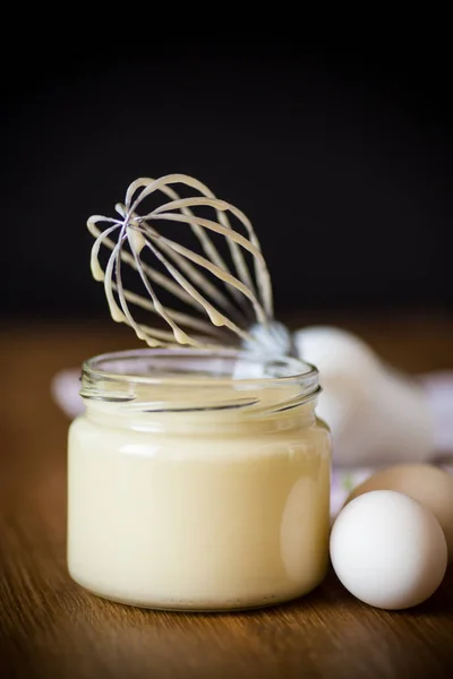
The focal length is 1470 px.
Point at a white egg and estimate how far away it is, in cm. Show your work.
Position in the image: (389, 550)
Edges: (349, 503), (428, 596)
Span in the image = √((428 − 349)² + (596 − 503)²) = 122 px
True span ≈ 4.0 cm
Distance = focal length × true span / span in the image = 1470 × 4.0 / 122 = 48.2 cm
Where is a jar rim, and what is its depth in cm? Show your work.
Position in the image: (194, 372)
Edges: (83, 375), (316, 370)
Span in the image = √((316 − 83)² + (375 − 370)²) = 233 px
True span ≈ 8.5 cm
Distance = focal length × true span / span in the image = 1470 × 8.5 / 233 = 53.6 cm
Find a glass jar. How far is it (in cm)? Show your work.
Position in the image: (197, 480)
Edges: (70, 437), (328, 523)
Span in the image = √((328 − 70)² + (523 − 437)²) = 272 px
True span ≈ 8.9 cm
Distance = focal length × true span / span in the image = 1470 × 8.9 / 272 = 48.1 cm
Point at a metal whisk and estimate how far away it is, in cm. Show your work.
Position in the image: (187, 269)
Edges: (94, 215), (287, 349)
Span in the image = √((287 − 94)² + (349 − 215)²) = 235 px
True span ≈ 8.7 cm
Distance = focal length × true span / span in the image = 1470 × 8.7 / 235 = 54.4 cm
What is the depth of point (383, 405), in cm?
66.1
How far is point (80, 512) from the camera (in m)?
0.496
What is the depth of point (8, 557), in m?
0.536
